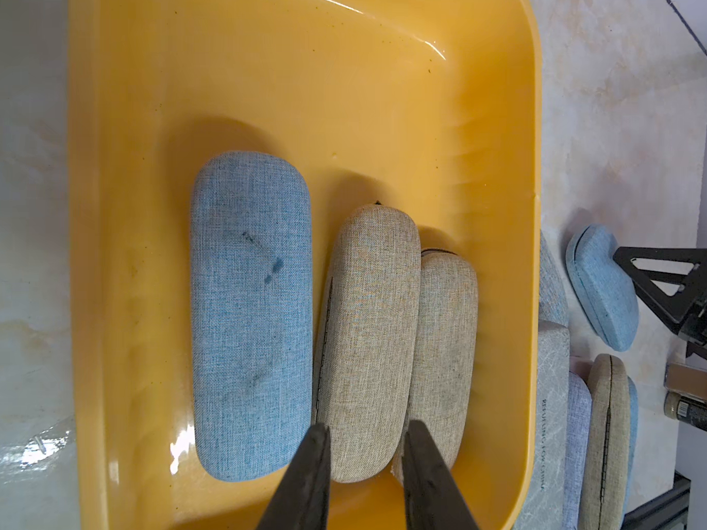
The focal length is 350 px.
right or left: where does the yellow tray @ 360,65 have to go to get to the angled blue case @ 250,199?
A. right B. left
B. left
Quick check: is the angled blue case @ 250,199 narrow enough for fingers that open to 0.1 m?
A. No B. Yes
B. Yes
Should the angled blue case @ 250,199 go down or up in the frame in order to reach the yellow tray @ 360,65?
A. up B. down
A. up
